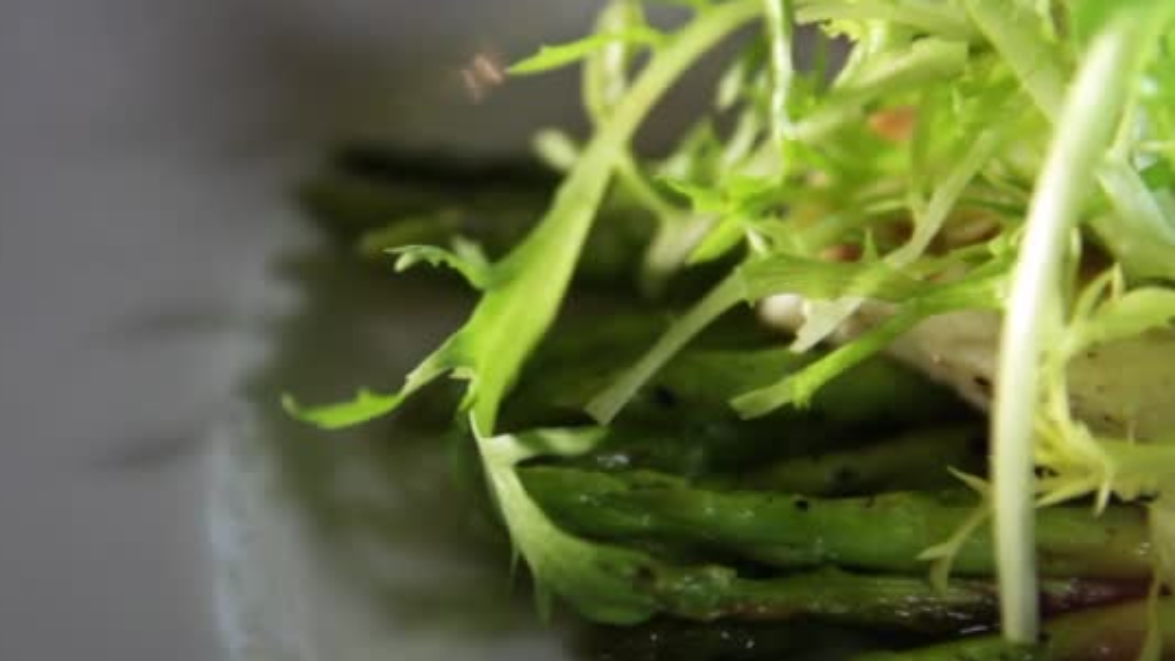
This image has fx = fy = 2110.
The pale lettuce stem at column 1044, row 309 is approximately 6 mm in width.
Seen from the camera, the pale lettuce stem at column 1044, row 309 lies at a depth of 246 mm.
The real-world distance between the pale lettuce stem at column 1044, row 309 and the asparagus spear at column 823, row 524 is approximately 49 mm.
